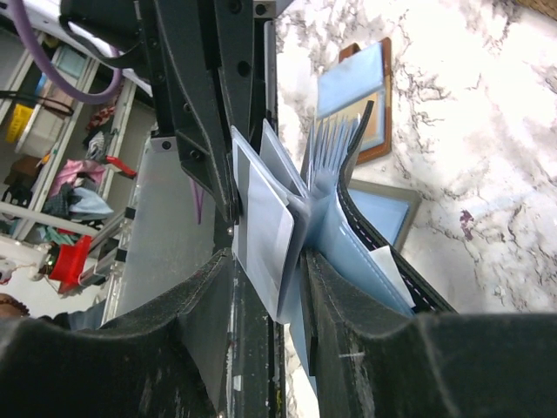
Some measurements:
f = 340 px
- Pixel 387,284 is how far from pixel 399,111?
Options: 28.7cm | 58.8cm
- 28.7cm
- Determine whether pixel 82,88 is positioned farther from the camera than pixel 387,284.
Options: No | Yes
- Yes
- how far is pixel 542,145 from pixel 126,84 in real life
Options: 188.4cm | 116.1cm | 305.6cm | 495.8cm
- 305.6cm
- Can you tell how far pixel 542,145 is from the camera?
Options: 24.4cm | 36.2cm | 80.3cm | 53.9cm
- 24.4cm
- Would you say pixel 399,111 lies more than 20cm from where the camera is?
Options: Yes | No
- Yes
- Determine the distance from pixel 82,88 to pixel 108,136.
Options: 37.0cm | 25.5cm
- 37.0cm
